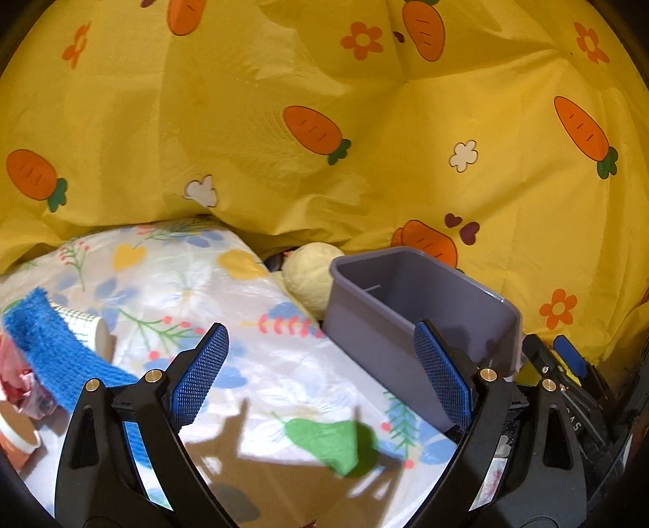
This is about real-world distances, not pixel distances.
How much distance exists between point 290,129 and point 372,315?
375 millimetres

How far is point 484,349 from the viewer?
324mm

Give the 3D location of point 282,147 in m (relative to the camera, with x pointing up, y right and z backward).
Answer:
(0.214, -0.075, -0.438)

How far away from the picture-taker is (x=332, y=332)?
278mm

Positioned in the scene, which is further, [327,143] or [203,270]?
[327,143]

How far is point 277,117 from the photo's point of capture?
0.401m

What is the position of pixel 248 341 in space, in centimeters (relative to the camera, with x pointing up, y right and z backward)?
(-8.9, -7.8, -24.7)

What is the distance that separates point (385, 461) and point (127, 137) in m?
0.469

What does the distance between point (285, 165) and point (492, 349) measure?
1.643 feet

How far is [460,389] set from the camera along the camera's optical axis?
64 mm

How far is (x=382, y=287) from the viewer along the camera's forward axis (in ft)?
1.300

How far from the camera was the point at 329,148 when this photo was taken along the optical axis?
479 mm

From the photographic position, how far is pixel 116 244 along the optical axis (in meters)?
0.294

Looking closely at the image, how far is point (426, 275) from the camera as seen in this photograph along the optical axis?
15.76 inches

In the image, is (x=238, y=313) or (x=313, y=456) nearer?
(x=313, y=456)

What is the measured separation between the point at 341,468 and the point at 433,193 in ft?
1.546

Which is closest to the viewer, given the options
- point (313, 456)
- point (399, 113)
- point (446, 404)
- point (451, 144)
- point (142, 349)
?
point (446, 404)

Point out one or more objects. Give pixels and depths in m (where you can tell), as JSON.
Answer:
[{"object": "yellow carrot-print cloth", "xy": [325, 122], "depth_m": 0.439}, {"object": "pale plush toy", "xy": [308, 276], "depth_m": 0.409}, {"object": "blue foam net", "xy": [61, 358]}]
